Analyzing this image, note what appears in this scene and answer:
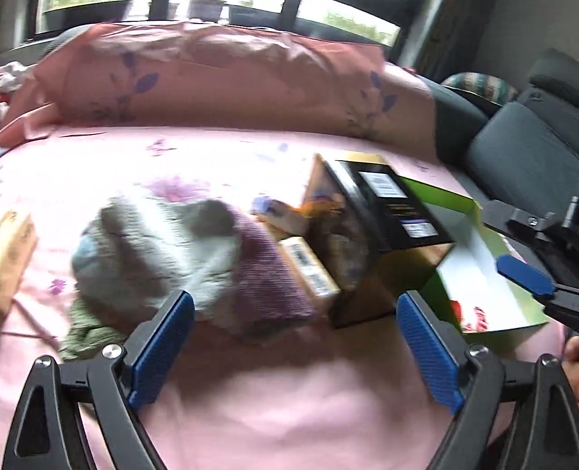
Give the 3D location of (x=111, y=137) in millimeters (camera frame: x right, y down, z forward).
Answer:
(-323, -169, 405)

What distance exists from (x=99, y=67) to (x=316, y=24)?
1063 millimetres

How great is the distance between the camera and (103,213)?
163 millimetres

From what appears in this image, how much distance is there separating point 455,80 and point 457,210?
2.678 ft

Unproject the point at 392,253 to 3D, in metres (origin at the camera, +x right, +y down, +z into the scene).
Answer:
(0.074, 0.014, 0.191)

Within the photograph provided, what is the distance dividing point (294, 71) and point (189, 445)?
2.164 feet

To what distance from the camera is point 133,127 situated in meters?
0.444

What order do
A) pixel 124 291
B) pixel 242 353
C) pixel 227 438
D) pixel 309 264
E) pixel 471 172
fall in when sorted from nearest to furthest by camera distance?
1. pixel 227 438
2. pixel 124 291
3. pixel 242 353
4. pixel 309 264
5. pixel 471 172

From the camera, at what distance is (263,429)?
179 millimetres

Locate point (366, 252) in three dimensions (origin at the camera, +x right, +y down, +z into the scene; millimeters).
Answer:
(57, 13, 202)

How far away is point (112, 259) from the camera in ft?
0.601

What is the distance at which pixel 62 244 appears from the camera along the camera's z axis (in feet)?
0.799

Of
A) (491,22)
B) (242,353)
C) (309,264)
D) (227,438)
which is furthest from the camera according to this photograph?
(491,22)

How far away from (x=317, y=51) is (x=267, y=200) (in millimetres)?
508

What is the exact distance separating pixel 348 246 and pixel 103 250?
0.645 feet

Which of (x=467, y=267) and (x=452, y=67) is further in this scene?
(x=452, y=67)

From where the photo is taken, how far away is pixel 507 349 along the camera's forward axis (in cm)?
25.9

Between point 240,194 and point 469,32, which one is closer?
point 240,194

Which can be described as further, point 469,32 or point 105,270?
point 469,32

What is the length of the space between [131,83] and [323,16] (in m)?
1.054

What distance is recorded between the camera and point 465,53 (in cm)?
98.0

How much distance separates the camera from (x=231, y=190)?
0.385m

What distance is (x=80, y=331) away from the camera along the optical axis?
16.2 cm
